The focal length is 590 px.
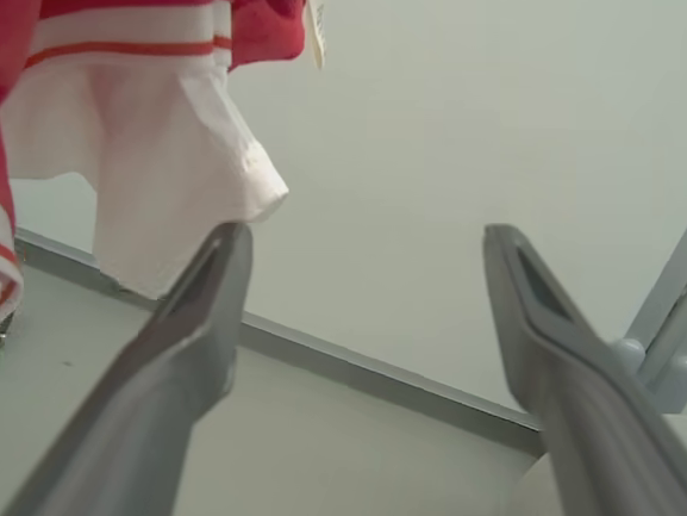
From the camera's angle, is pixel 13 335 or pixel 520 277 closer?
pixel 520 277

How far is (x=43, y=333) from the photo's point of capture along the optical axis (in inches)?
33.41

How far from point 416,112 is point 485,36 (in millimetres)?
109

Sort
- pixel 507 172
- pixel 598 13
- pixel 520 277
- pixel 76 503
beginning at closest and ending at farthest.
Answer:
pixel 76 503 < pixel 520 277 < pixel 598 13 < pixel 507 172

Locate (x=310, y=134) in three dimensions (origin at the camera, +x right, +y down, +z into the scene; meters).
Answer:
(-0.040, -0.150, 0.699)

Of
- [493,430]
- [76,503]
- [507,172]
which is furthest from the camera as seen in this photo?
[493,430]

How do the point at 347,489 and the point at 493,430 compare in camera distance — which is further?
the point at 493,430

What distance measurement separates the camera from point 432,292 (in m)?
0.75

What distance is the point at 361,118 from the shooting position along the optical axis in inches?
26.53

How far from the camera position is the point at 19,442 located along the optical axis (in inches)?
27.25

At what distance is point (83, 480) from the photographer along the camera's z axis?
0.211 ft

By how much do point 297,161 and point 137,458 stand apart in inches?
26.20

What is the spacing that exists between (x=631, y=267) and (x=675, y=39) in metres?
0.25

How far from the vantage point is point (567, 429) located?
2.88 inches

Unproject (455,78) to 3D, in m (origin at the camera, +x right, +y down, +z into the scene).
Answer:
(0.121, -0.196, 0.626)

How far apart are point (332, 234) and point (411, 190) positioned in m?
0.12

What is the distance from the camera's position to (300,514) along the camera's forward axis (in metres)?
0.70

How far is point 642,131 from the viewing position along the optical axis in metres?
0.60

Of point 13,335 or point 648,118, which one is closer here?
point 648,118

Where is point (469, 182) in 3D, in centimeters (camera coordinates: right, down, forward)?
(14.6, -8.8, 67.4)

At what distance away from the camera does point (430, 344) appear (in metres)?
0.79

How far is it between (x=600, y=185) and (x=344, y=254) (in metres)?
0.32

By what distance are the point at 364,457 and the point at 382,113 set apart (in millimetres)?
452
